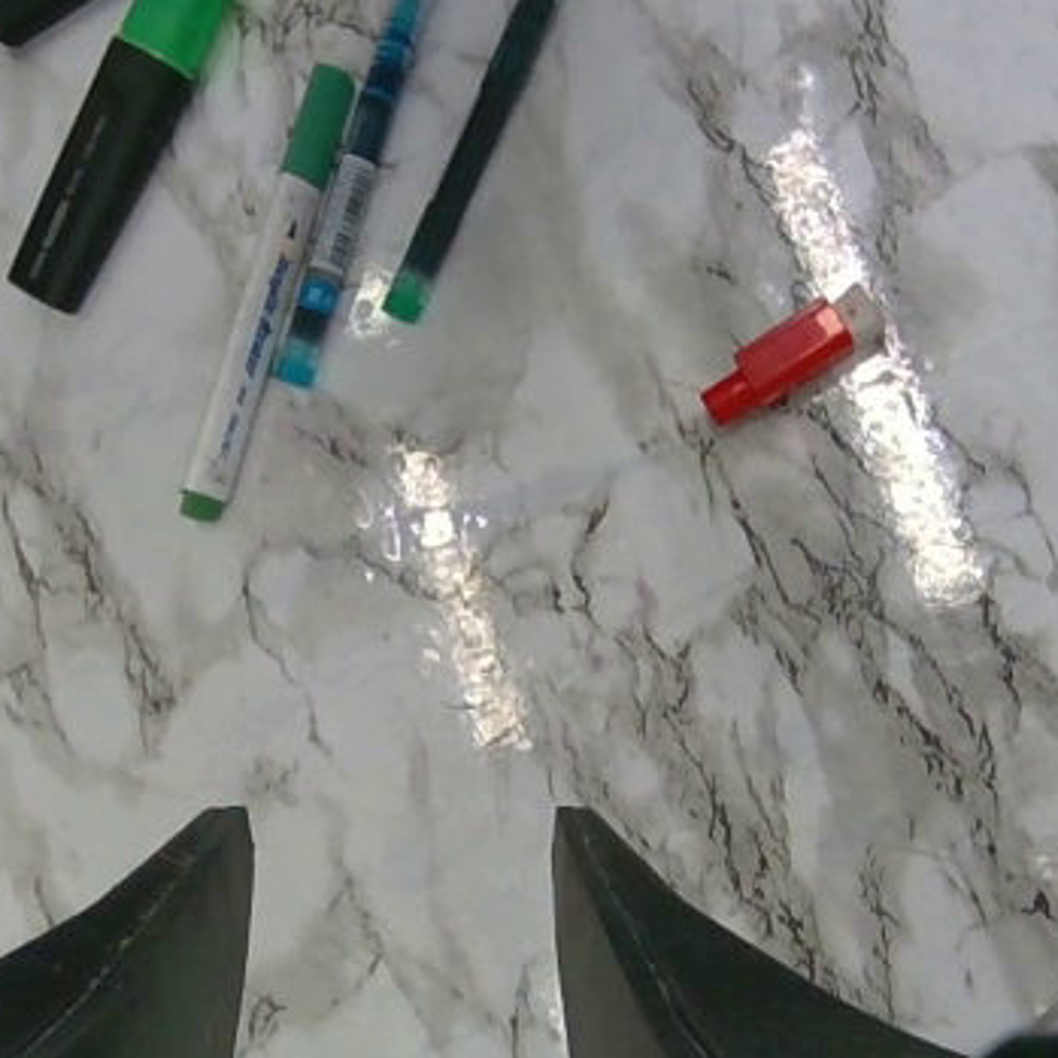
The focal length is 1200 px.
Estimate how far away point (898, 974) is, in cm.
25.5
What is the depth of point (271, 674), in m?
0.313
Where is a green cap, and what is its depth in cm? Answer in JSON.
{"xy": [328, 95], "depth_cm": 30.7}
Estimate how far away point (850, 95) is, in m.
0.268
